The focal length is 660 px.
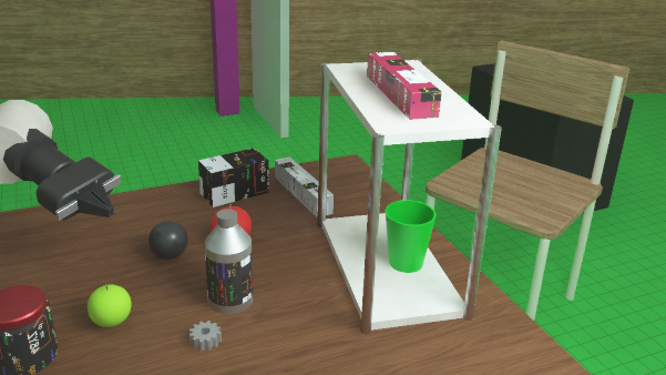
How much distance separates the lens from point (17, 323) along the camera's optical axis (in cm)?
84.9

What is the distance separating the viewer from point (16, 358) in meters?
0.868

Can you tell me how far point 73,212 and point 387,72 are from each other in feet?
1.702

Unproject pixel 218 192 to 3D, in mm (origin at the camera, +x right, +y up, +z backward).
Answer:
(-223, -10, -1293)

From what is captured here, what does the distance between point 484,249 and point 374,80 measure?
1.757 metres

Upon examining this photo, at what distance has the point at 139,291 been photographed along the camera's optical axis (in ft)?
3.484

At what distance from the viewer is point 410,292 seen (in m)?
1.060

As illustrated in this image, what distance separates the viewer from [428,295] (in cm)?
105.4

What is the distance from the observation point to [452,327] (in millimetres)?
1010

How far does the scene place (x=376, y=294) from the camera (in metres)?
1.052

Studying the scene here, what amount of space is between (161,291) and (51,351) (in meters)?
0.200

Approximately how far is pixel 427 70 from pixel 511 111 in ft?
6.169

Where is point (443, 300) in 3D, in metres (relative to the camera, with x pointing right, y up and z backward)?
(0.172, -0.174, -1.045)

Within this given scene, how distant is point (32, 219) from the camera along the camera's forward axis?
1.242m

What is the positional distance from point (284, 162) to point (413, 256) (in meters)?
0.416

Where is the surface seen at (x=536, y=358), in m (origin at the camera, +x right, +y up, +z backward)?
(0.288, -0.241, -0.958)

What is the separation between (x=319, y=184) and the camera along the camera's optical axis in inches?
47.48
